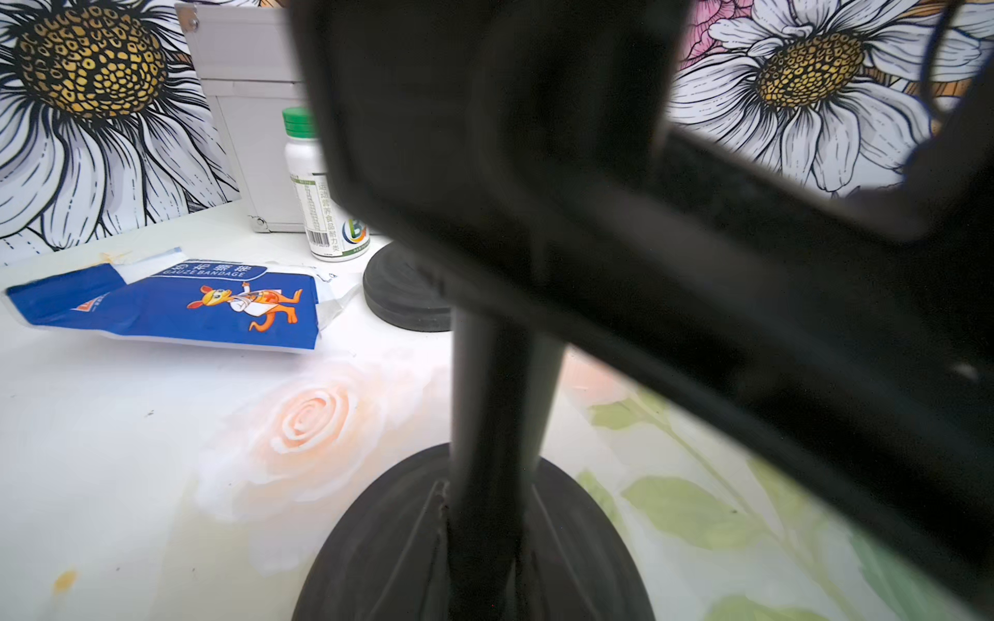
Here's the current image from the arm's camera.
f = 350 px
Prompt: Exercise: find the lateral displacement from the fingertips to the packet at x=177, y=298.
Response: Left: 174 mm.

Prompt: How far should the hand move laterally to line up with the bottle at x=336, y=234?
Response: Left: 123 mm.

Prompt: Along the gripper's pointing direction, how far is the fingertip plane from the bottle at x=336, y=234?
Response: 217 mm.

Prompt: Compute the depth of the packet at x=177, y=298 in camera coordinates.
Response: 196 mm.

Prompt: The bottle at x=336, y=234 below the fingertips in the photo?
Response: No.

